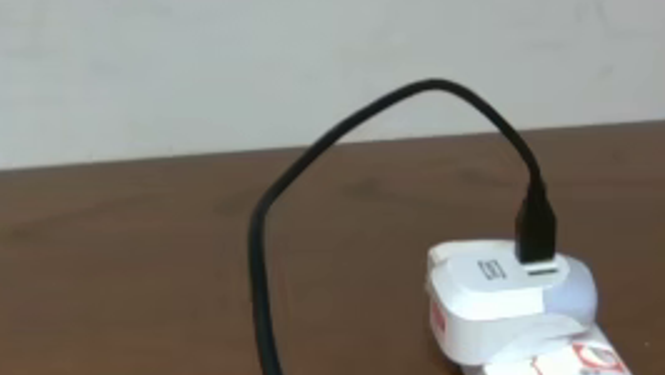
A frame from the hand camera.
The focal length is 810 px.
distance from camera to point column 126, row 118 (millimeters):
600
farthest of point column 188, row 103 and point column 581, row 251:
point column 188, row 103
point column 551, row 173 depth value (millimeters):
576
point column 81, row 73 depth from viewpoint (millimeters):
581
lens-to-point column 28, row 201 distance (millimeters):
572
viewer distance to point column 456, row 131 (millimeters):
638
